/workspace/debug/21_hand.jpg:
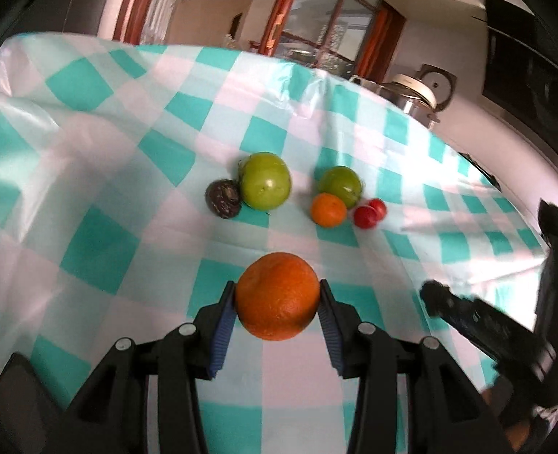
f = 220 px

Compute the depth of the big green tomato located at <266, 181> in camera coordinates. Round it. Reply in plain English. Maybe 22 cm.
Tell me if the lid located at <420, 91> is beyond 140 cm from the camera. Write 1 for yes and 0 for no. 0
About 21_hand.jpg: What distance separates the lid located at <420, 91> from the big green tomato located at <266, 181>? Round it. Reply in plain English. They're about 100 cm apart.
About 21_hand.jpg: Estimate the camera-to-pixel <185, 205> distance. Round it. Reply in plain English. Roughly 20 cm.
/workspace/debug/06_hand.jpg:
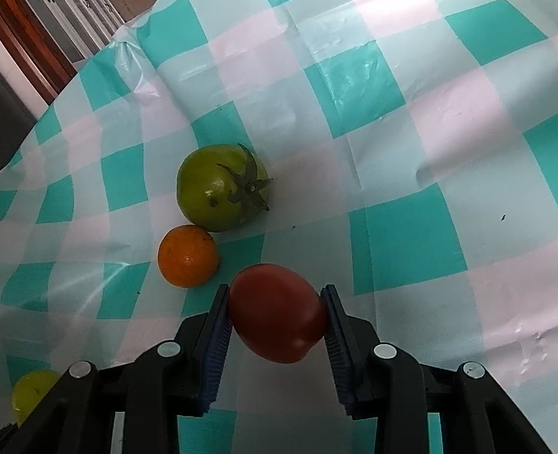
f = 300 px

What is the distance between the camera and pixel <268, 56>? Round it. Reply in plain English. It's 19 cm away.
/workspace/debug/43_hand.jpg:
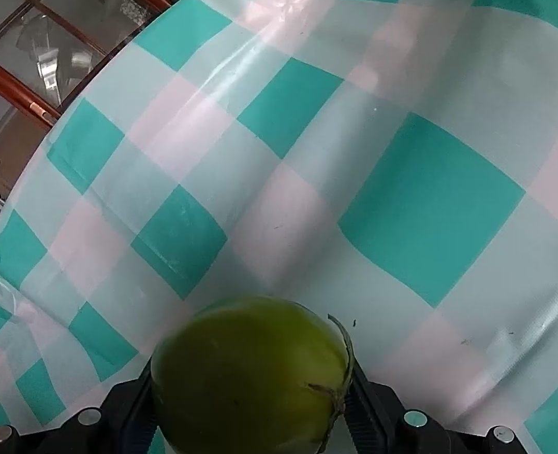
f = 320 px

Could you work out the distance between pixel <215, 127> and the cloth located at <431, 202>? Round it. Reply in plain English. Best guess: 15 cm.
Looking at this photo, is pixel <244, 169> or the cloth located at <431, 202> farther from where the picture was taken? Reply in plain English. Pixel <244, 169> lies farther out.
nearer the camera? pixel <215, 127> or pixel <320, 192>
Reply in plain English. Pixel <320, 192>, by the look of it.
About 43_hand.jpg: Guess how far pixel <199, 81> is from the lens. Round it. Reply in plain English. Pixel <199, 81> sits about 20 cm away.
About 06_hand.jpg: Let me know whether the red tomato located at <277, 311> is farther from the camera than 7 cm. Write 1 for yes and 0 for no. 1
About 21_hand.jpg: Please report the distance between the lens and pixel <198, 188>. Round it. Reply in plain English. Approximately 21 cm.
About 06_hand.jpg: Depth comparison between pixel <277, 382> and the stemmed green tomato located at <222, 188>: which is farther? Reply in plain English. The stemmed green tomato located at <222, 188> is further.
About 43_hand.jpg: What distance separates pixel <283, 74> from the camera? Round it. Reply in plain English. 19 cm, roughly.
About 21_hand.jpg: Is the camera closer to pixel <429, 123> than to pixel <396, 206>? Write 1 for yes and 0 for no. 0
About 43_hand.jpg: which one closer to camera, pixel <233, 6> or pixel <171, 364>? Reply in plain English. I'd say pixel <171, 364>.
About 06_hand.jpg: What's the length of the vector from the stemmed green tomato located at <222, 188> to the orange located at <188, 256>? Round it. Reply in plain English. My estimate is 5 cm.
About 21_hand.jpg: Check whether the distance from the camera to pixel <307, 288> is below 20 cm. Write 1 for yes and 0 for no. 1
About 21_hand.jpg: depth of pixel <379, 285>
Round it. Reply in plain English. Estimated at 22 cm.
